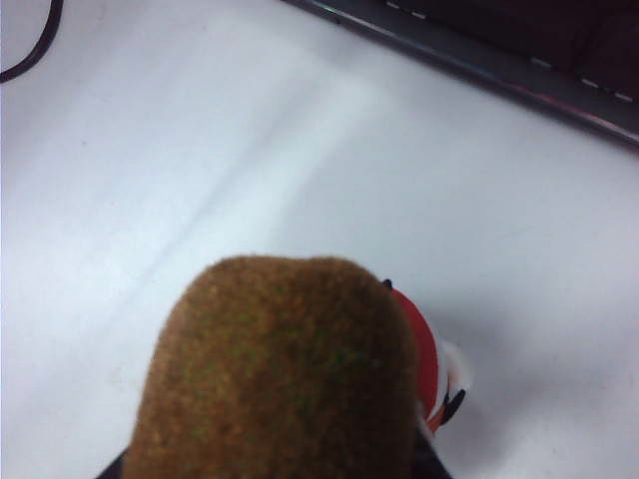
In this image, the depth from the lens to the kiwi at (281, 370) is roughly 6.5 centimeters.
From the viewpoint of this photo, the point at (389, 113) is 17.6 centimeters away.
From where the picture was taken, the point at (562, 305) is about 15.4 centimeters away.
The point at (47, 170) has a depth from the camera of 21.1 centimeters.
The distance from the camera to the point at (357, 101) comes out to 18.0 centimeters.
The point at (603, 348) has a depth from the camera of 15.0 centimeters.
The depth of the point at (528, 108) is 16.5 centimeters.
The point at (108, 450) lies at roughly 18.7 centimeters from the camera.
